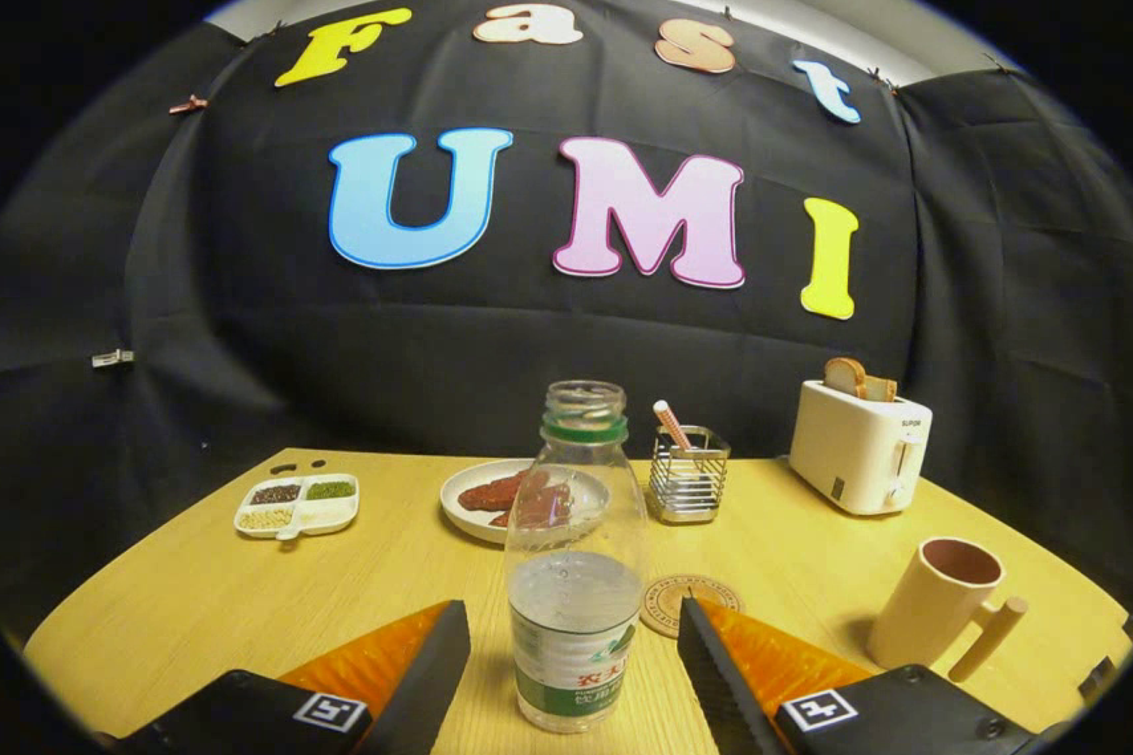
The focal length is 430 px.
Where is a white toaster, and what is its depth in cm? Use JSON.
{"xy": [857, 445], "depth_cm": 47.8}
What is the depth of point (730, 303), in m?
0.734
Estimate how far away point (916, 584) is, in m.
0.215
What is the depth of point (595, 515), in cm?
14.6
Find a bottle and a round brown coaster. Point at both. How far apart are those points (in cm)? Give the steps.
Bottle: pixel (580, 518), depth ≈ 14.5 cm
Round brown coaster: pixel (662, 597), depth ≈ 32.7 cm
Difference in the image plane ≈ 13.8 cm
Depth difference = 32.7 - 14.5 = 18.2 cm
Distance = sqrt(difference in the image plane^2 + depth difference^2) = sqrt(13.8^2 + 18.2^2) = 22.8 cm
